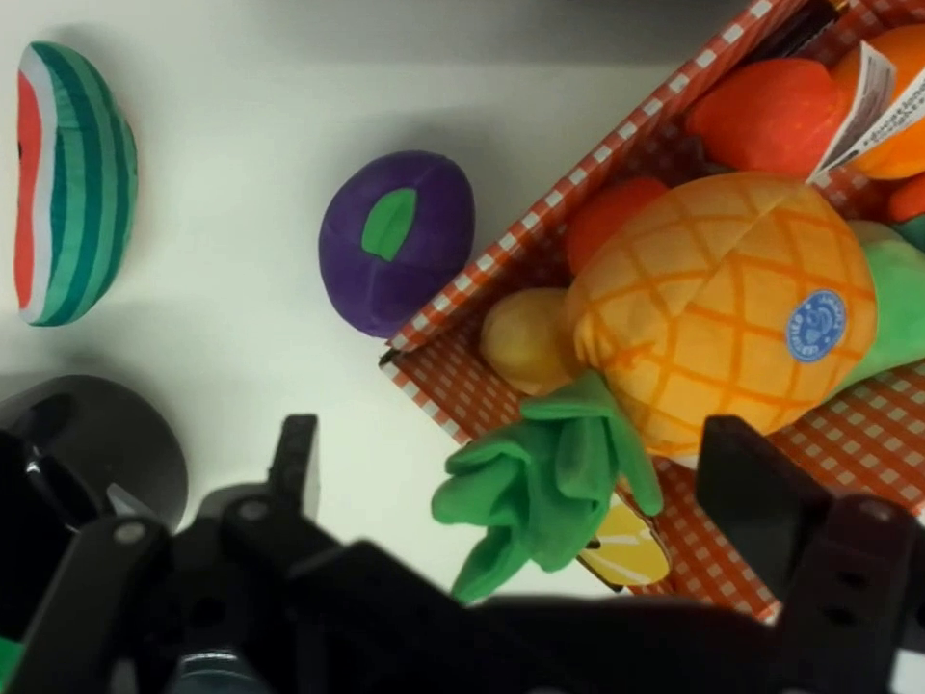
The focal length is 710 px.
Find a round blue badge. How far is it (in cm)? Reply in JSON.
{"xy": [815, 326], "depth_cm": 21.1}
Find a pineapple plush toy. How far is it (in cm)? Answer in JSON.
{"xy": [723, 318], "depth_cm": 21.0}
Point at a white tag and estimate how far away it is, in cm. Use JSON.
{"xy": [906, 116], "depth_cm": 21.2}
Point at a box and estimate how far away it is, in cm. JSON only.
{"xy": [906, 415], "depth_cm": 27.2}
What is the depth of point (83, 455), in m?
0.313
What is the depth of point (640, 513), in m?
0.243
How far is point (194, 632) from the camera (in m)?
0.114
